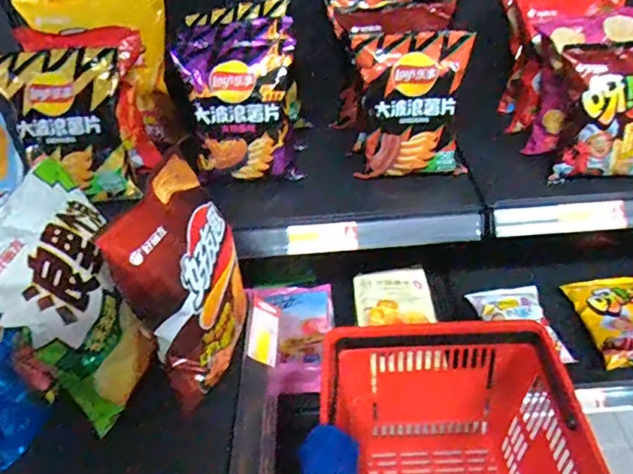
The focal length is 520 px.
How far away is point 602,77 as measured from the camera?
64.1 cm

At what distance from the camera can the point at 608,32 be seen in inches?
28.39

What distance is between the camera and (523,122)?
812 millimetres

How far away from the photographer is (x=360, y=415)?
83.1 cm

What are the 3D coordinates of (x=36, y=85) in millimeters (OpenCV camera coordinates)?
(-361, -196, 686)

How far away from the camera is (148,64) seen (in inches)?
32.29

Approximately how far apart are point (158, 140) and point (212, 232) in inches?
16.60

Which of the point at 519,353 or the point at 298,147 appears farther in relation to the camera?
the point at 298,147

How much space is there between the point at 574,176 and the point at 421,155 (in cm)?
21.7

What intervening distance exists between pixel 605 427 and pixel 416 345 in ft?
1.19

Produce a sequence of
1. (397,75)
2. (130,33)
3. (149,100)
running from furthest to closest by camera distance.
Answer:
1. (149,100)
2. (130,33)
3. (397,75)

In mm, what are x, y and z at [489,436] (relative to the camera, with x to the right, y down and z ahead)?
(283, 326, 833)

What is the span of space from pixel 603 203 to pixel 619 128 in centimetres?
10.1

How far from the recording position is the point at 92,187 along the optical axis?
0.73 meters

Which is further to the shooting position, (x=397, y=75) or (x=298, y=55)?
(x=298, y=55)

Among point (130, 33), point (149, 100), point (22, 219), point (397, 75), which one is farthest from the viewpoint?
point (149, 100)

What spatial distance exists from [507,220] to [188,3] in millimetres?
597

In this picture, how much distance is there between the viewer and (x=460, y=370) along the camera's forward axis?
0.78m

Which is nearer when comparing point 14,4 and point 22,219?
point 22,219

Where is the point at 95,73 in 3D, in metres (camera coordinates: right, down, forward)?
(-0.291, -0.216, 0.696)

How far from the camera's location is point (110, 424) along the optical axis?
19.65 inches

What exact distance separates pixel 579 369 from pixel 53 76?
35.12 inches

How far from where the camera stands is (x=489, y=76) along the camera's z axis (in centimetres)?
87.9
